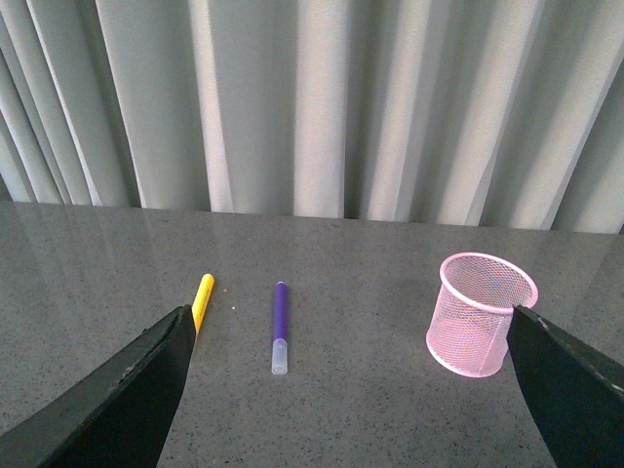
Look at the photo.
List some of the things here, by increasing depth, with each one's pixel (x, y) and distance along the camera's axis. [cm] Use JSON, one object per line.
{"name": "pink mesh cup", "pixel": [466, 333], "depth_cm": 36.6}
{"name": "purple marker", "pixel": [280, 317], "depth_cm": 44.5}
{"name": "gray curtain", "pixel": [474, 112], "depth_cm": 56.5}

